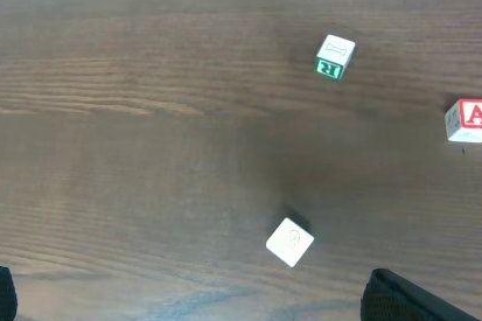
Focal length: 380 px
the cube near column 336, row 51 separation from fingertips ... 0.36 m
